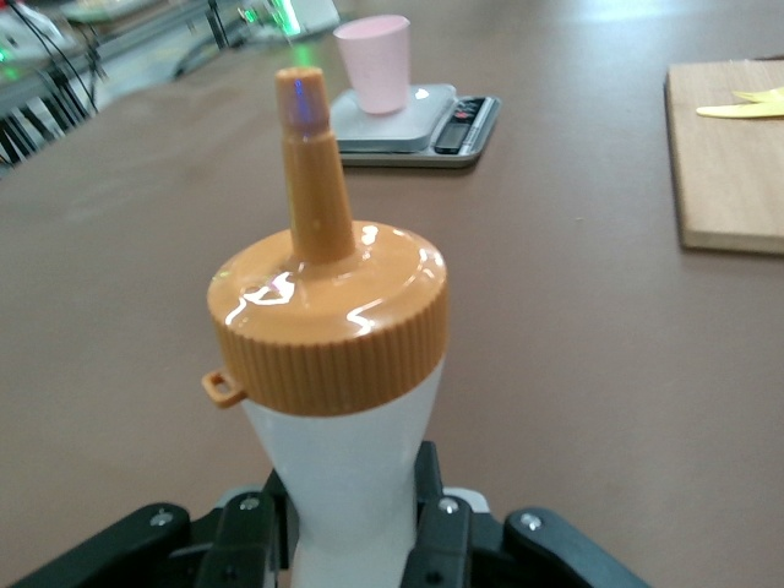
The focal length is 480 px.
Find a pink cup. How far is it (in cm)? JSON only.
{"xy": [374, 42], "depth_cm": 46.7}
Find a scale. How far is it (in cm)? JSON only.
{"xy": [442, 129], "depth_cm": 51.6}
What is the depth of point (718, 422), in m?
0.254
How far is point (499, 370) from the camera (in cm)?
30.2
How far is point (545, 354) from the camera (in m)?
0.305
